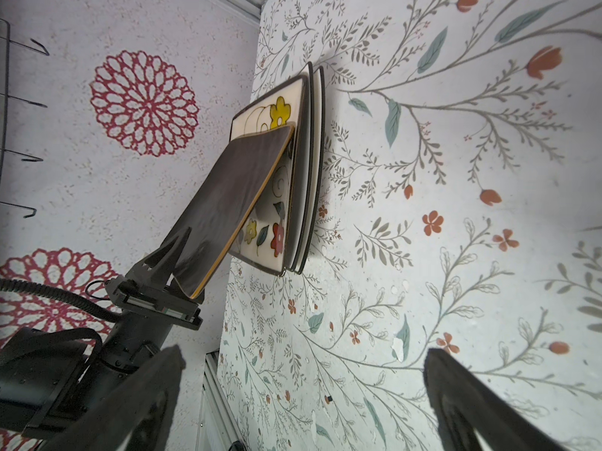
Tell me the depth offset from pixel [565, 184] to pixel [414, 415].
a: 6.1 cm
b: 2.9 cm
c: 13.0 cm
a: 6.1 cm
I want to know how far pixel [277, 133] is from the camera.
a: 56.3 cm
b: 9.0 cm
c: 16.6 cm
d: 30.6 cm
d: 30.6 cm
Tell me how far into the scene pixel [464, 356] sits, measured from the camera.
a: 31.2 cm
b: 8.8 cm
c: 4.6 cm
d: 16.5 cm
d: 16.5 cm
